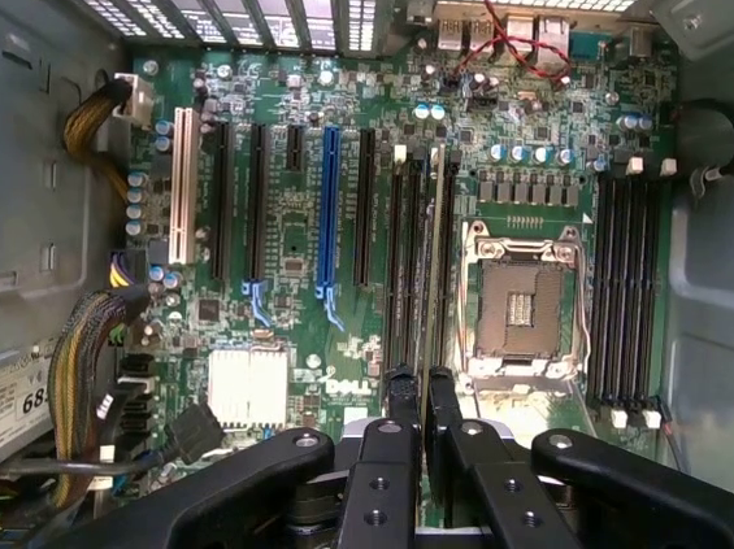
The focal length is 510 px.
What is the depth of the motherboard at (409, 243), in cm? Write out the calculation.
Real size ≈ 32.1 cm
Opposite edges: (127, 243), (667, 244)
Size in pixels = √((667 - 127)² + (244 - 243)²) = 540 px
Depth = focal length × real size / size in pixels = 510 × 32.1 / 540 = 30.3 cm
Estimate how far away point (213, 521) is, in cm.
8.2
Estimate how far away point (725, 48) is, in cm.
23.8
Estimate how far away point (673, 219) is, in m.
0.311
